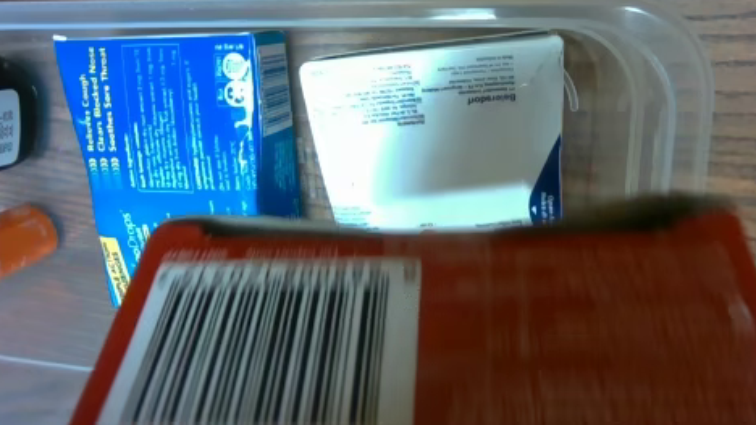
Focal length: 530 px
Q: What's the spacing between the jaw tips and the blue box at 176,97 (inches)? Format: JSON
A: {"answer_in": 5.9}
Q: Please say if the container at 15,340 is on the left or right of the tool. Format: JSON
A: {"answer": "left"}
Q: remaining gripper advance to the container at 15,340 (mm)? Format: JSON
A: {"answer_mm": 161}
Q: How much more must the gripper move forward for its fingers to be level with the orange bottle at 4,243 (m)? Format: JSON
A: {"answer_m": 0.134}
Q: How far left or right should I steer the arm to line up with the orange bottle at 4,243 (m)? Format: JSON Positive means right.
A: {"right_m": -0.201}
